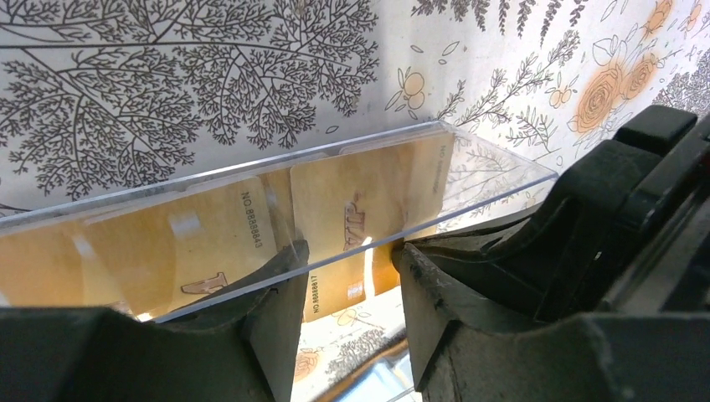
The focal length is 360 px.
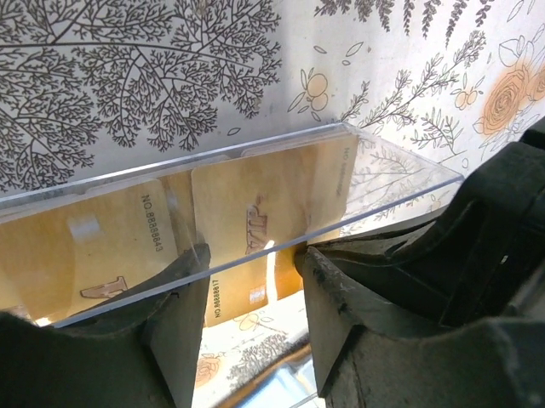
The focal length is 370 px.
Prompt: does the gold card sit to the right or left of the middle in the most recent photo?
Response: left

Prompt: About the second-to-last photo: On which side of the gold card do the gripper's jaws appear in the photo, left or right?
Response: right

